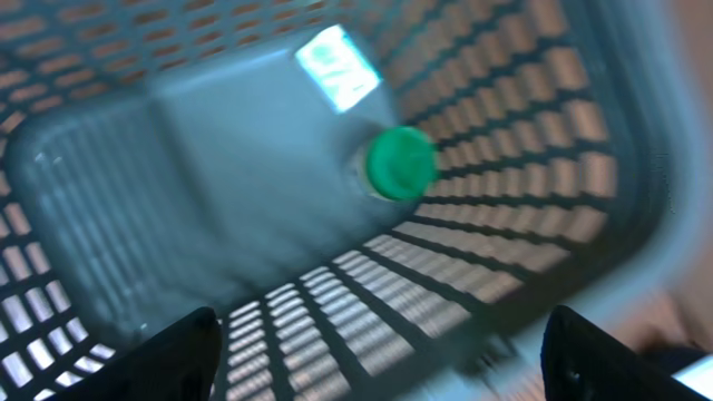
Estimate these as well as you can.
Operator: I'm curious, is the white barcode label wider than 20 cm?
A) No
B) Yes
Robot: A
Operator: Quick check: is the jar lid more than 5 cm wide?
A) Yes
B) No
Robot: A
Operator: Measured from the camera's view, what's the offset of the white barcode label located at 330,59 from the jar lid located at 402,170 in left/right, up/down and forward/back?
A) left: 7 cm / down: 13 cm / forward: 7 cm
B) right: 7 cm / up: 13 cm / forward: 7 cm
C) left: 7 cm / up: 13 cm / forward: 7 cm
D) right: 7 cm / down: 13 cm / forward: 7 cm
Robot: C
